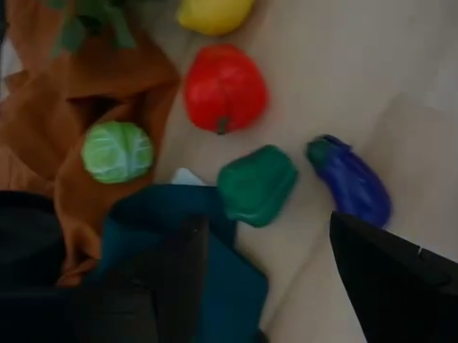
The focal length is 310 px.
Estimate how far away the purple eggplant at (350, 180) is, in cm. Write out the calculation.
Physical size ≈ 2.9 cm
Endpoints: (331, 192), (372, 169)
Size in the image = √((372 − 331)² + (192 − 169)²) = 47 px
Distance from the camera = focal length × physical size / size in the image = 310 × 2.9 / 47 = 19.1 cm
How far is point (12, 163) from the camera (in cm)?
26.7
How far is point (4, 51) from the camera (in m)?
0.298
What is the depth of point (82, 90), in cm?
21.4
